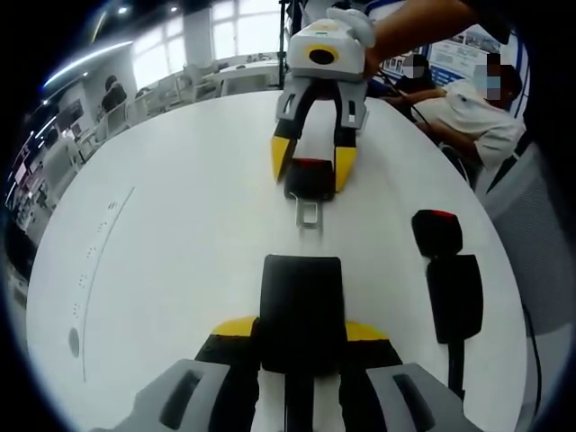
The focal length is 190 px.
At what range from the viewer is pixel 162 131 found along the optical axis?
35.1cm

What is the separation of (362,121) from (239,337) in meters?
0.217

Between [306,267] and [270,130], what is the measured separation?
26.7cm

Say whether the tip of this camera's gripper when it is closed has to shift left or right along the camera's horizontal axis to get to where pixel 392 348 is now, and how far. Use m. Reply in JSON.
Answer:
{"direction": "right", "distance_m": 0.041}

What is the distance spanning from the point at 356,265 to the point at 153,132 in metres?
0.581

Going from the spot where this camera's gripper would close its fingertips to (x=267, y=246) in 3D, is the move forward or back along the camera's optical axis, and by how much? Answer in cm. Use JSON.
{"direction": "forward", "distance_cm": 4.6}

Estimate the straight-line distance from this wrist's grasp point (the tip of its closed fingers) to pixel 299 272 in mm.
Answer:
34

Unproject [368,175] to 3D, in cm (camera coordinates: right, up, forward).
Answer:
(9.0, 7.2, 22.1)

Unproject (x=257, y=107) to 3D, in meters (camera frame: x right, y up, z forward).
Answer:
(-0.093, 0.297, 0.379)

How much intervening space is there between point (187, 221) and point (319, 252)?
5.40 inches

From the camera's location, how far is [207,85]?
51.08 inches

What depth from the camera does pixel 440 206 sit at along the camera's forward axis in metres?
0.194

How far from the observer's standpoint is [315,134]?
28.2cm

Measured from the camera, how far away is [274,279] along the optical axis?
0.112 meters

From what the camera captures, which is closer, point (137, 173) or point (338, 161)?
point (338, 161)

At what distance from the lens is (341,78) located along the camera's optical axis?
158 mm

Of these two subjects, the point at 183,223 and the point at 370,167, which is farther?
the point at 370,167

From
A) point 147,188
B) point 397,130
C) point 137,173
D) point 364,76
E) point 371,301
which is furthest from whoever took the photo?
point 397,130

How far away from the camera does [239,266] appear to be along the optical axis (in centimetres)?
14.9

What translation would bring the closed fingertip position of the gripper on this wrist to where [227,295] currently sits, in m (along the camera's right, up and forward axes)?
(-0.057, 0.009, 0.019)

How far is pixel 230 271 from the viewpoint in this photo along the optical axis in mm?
147

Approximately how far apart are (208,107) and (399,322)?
625 mm

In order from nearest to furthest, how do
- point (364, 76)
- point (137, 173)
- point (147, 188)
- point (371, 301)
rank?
1. point (371, 301)
2. point (364, 76)
3. point (147, 188)
4. point (137, 173)

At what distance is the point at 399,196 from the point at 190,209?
0.240m

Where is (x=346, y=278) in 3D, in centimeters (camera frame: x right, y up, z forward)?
(3.9, -3.7, 14.4)

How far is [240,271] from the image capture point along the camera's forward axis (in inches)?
5.80

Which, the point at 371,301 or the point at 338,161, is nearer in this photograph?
the point at 371,301
